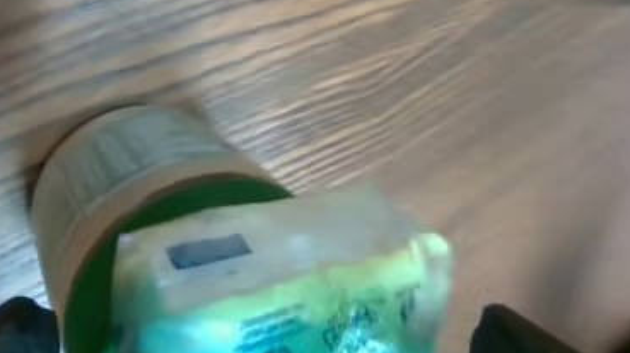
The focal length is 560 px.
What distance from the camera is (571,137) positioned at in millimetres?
307

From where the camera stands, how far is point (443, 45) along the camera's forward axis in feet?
0.76

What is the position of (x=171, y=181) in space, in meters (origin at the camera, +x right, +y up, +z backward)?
(-0.032, -0.001, -0.123)

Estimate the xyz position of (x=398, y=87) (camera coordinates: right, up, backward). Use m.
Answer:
(0.033, 0.036, -0.227)

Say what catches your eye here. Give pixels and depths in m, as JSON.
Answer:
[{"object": "tissue packet", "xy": [282, 319], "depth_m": 0.077}]

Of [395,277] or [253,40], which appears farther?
[253,40]

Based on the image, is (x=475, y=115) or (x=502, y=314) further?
(x=475, y=115)

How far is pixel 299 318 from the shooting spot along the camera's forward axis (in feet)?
0.26

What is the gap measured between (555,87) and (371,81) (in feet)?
0.38

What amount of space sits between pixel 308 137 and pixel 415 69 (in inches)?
2.15

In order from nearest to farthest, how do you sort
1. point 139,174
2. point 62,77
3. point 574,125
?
point 139,174 → point 62,77 → point 574,125

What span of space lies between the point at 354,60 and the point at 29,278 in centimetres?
13.6

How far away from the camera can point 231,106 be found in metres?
0.19

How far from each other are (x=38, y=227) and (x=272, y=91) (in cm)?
8.9

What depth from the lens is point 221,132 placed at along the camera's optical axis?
0.19 metres

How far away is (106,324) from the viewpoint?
0.338 feet

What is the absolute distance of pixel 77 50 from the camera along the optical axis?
5.99 inches

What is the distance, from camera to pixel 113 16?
0.505 ft
